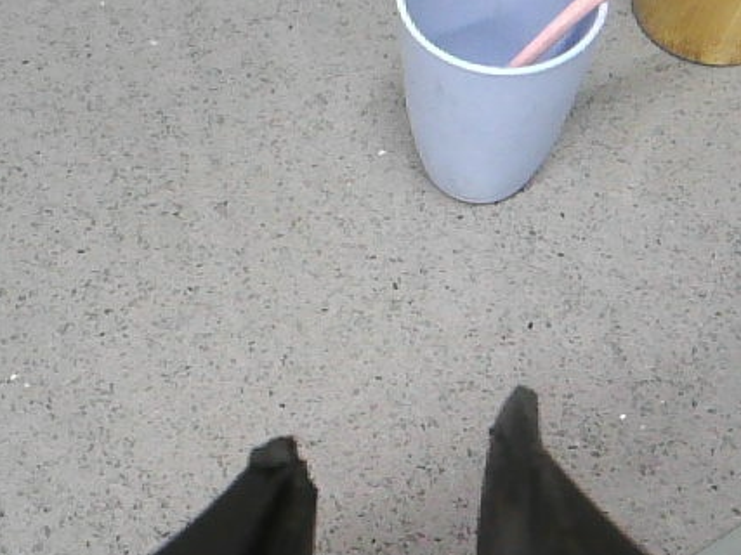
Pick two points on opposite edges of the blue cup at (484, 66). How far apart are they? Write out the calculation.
Actual span ≈ 6.9 cm
Endpoints: (403, 66), (589, 66)
Span in the image = 589 − 403 = 186 px
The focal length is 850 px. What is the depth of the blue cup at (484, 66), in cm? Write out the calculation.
Depth = focal length × actual span ÷ span in the image = 850 × 6.9 ÷ 186 = 31.5 cm
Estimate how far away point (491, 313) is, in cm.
37.3
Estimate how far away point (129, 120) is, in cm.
41.9
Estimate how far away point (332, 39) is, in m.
0.444
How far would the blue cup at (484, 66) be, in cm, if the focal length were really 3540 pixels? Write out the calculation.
Depth = focal length × actual span ÷ span in the image = 3540 × 6.9 ÷ 186 = 131.3 cm
